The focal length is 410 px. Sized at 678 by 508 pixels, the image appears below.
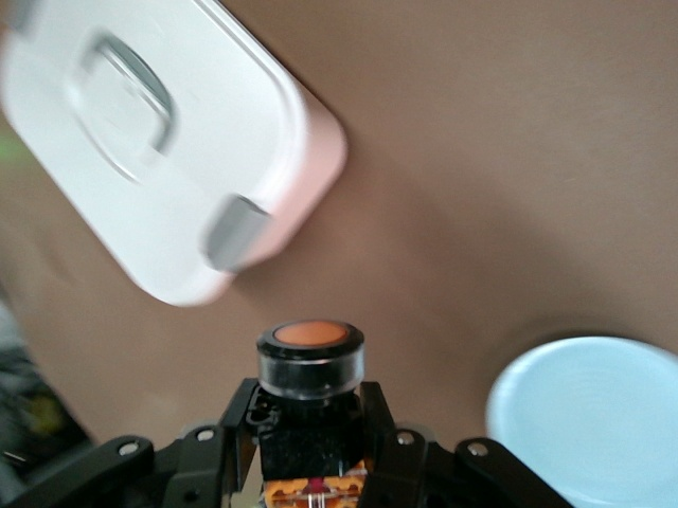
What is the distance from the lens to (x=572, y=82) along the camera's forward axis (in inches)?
13.28

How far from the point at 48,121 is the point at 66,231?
326 millimetres

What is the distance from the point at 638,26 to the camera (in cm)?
31.4

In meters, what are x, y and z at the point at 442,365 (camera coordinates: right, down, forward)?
(0.105, 0.115, 0.428)

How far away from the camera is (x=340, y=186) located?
1.454 ft

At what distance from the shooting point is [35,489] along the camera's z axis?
0.328 ft

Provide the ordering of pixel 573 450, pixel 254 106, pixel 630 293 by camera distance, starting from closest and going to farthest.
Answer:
1. pixel 254 106
2. pixel 630 293
3. pixel 573 450

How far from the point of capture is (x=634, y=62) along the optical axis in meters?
0.318

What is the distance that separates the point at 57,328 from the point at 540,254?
0.786m

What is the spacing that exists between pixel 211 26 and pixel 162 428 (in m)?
0.594

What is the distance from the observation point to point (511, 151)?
1.201 ft

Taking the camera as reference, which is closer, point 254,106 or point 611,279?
point 254,106

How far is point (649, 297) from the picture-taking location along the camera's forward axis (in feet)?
1.111

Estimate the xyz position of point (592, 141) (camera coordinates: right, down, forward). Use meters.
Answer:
(0.209, -0.095, 0.338)

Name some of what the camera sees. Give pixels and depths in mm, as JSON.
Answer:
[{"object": "switch", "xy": [311, 360], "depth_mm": 123}, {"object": "blue plate", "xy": [593, 423], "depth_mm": 370}]

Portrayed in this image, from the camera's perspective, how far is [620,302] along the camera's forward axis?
349 millimetres

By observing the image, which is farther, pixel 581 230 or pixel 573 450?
pixel 573 450

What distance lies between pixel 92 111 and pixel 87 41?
2.27 inches
